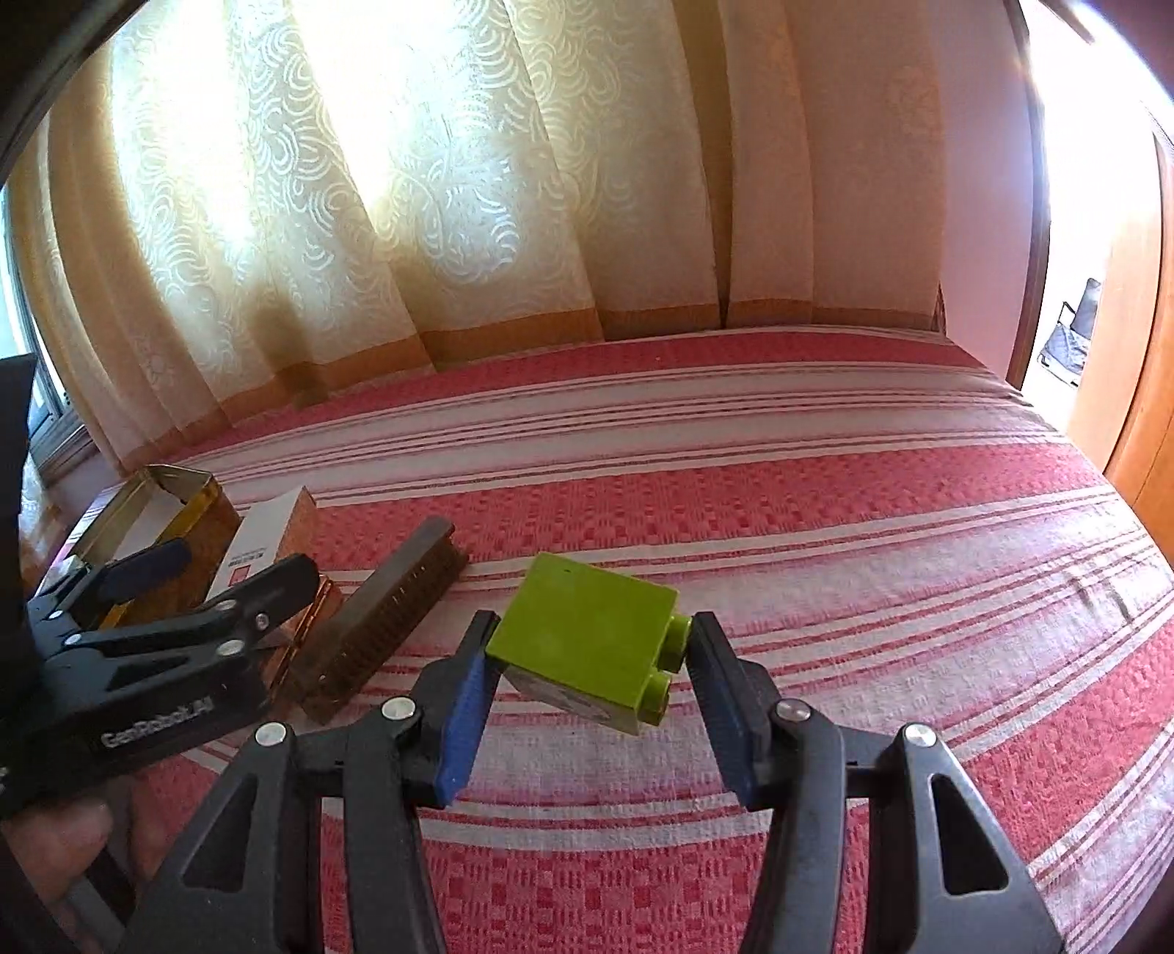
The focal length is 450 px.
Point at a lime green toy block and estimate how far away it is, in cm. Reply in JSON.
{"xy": [588, 639], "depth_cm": 9.9}
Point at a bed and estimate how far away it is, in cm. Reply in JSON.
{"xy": [808, 500], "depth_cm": 20.1}
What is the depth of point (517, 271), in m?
0.31
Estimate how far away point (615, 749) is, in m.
0.13
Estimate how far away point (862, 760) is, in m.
0.06
